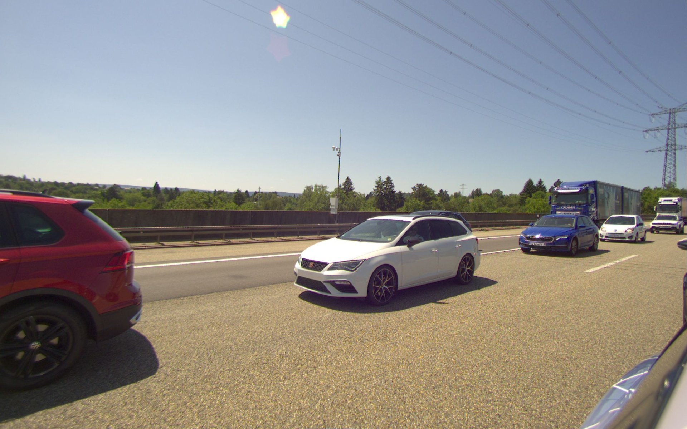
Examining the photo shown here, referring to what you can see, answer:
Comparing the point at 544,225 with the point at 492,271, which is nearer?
the point at 492,271

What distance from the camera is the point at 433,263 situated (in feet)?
21.5

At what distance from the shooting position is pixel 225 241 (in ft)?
50.3

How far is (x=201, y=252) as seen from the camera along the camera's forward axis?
1223 centimetres

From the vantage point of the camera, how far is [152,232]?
44.8 feet

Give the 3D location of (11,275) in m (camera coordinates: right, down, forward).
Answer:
(-2.62, 0.50, 2.85)

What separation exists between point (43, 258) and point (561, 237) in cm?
1380

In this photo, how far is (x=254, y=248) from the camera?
13.7 m

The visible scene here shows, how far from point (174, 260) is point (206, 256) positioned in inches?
40.2

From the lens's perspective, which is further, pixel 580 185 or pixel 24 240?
pixel 580 185

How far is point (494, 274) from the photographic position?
8501 millimetres

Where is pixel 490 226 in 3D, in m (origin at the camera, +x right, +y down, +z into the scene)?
(13.36, 1.37, 31.44)

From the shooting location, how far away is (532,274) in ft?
28.0

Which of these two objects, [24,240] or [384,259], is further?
[384,259]

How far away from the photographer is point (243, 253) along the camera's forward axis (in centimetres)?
1215

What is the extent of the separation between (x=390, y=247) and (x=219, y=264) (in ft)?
18.0

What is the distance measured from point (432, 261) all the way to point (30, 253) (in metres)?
5.61

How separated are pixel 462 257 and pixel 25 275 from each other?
21.9ft

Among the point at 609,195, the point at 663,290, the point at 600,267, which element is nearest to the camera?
the point at 663,290

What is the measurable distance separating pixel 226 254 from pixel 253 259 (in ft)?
5.99

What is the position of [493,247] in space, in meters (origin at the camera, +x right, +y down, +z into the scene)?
(6.39, 1.49, 14.69)

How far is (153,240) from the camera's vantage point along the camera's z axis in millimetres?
14718

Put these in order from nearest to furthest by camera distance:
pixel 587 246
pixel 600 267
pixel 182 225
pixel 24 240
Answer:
pixel 24 240 < pixel 600 267 < pixel 587 246 < pixel 182 225
